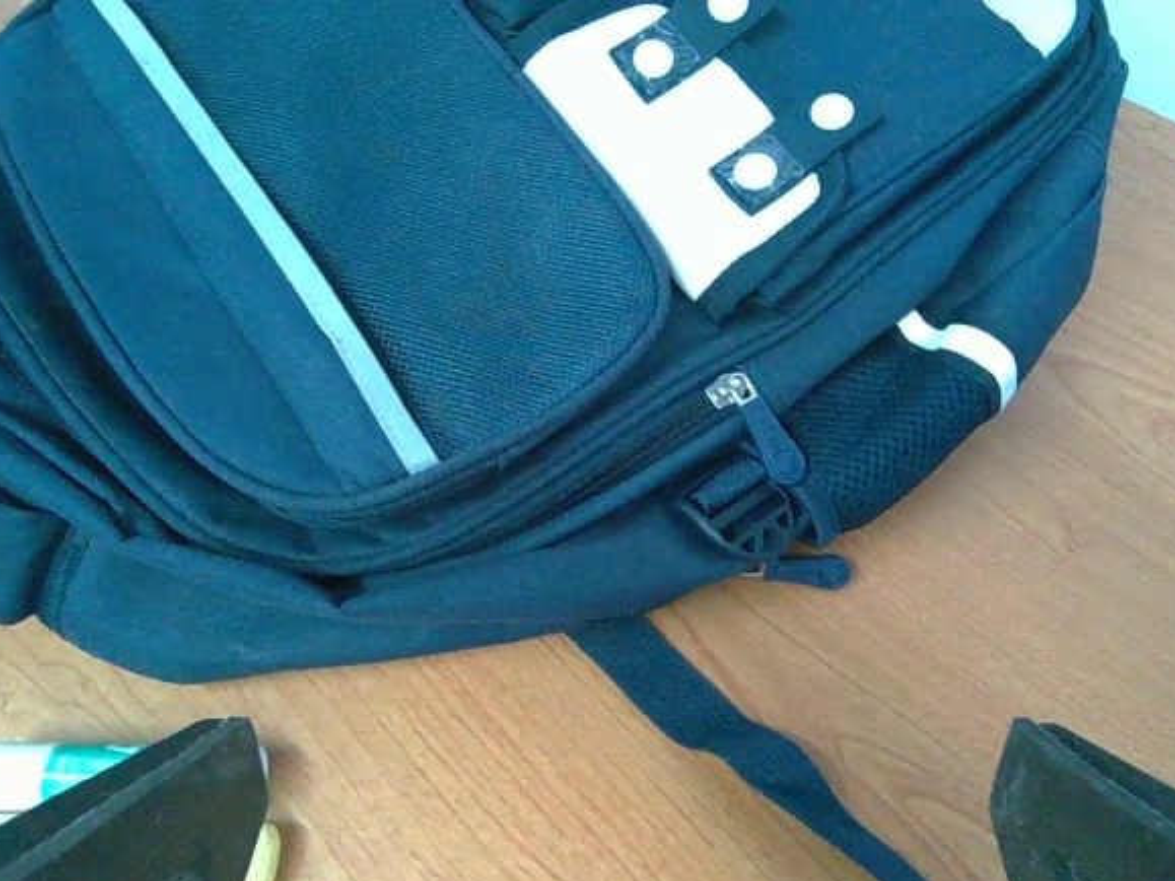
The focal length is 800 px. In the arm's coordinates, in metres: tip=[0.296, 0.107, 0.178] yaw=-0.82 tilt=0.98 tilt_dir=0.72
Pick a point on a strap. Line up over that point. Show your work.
Strap: pixel (678, 699)
Spot straight below the gripper: (601, 878)
Gap right in the picture ≈ 0.024 m
Gap up in the picture ≈ 0.055 m
Picture right, in the arm's axes = (cos(yaw), sin(yaw)) = (cos(-0.82), sin(-0.82)) = (0.682, -0.731)
Picture up, in the arm's axes = (-sin(yaw), cos(yaw)) = (0.731, 0.682)
Move = gap right · picture right + gap up · picture up = 0.024 · (0.682, -0.731) + 0.055 · (0.731, 0.682) = (0.057, 0.020) m
Goal = tip + move = (0.296, 0.107) + (0.057, 0.020) = (0.353, 0.127) m
Distance to move = √(0.057² + 0.020²) = 0.060 m
Lined up before moving (within 0.02 m)? 0.060 ≥ 0.02, so no
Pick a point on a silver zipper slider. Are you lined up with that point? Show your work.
Silver zipper slider: pixel (782, 455)
Spot straight below the gripper: (601, 878)
Gap right in the picture ≈ 0.054 m
Gap up in the picture ≈ 0.121 m
Picture right, in the arm's axes = (cos(yaw), sin(yaw)) = (cos(-0.82), sin(-0.82)) = (0.682, -0.731)
Picture up, in the arm's axes = (-sin(yaw), cos(yaw)) = (0.731, 0.682)
Move = gap right · picture right + gap up · picture up = 0.054 · (0.682, -0.731) + 0.121 · (0.731, 0.682) = (0.125, 0.043) m
Goal = tip + move = (0.296, 0.107) + (0.125, 0.043) = (0.421, 0.150) m
Distance to move = √(0.125² + 0.043²) = 0.132 m
Lined up (within 0.02 m)? 0.132 ≥ 0.02, so no
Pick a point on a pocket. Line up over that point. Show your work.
Pocket: pixel (335, 244)
Spot straight below the gripper: (601, 878)
Gap right in the picture ≈ -0.090 m
Gap up in the picture ≈ 0.172 m
Picture right, in the arm's axes = (cos(yaw), sin(yaw)) = (cos(-0.82), sin(-0.82)) = (0.682, -0.731)
Picture up, in the arm's axes = (-sin(yaw), cos(yaw)) = (0.731, 0.682)
Move = gap right · picture right + gap up · picture up = -0.090 · (0.682, -0.731) + 0.172 · (0.731, 0.682) = (0.064, 0.183) m
Goal = tip + move = (0.296, 0.107) + (0.064, 0.183) = (0.360, 0.290) m
Distance to move = √(0.064² + 0.183²) = 0.194 m
Lined up before moving (within 0.02 m)? 0.194 ≥ 0.02, so no
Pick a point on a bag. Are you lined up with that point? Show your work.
Bag: pixel (417, 325)
Spot straight below the gripper: (601, 878)
Gap right in the picture ≈ -0.062 m
Gap up in the picture ≈ 0.147 m
Picture right, in the arm's axes = (cos(yaw), sin(yaw)) = (cos(-0.82), sin(-0.82)) = (0.682, -0.731)
Picture up, in the arm's axes = (-sin(yaw), cos(yaw)) = (0.731, 0.682)
Move = gap right · picture right + gap up · picture up = -0.062 · (0.682, -0.731) + 0.147 · (0.731, 0.682) = (0.065, 0.146) m
Goal = tip + move = (0.296, 0.107) + (0.065, 0.146) = (0.361, 0.253) m
Distance to move = √(0.065² + 0.146²) = 0.160 m
Lined up (within 0.02 m)? 0.160 ≥ 0.02, so no
